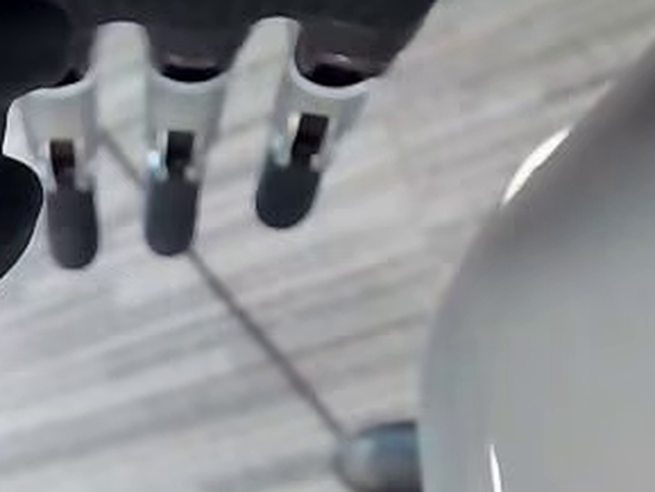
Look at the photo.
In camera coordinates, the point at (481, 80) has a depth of 0.673 metres.
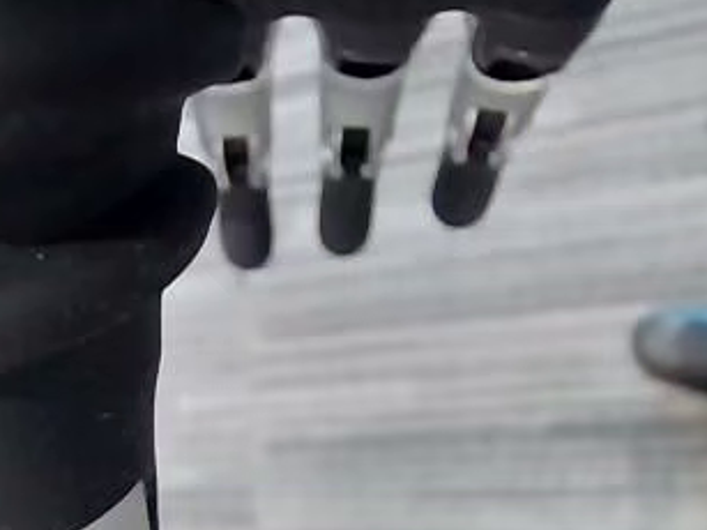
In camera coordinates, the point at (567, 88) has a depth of 0.648 metres.
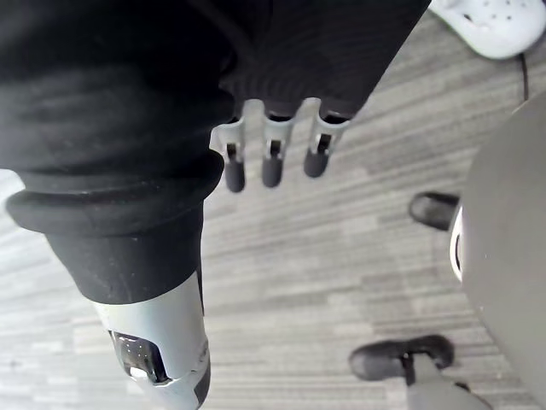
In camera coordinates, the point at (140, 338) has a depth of 0.078 metres.
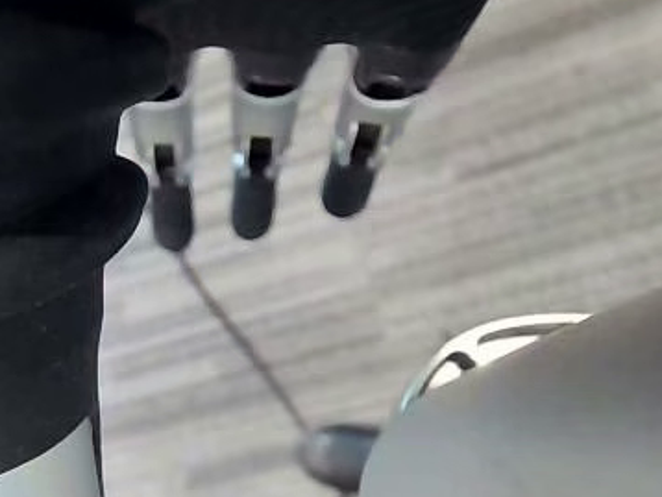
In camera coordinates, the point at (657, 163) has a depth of 0.628 metres.
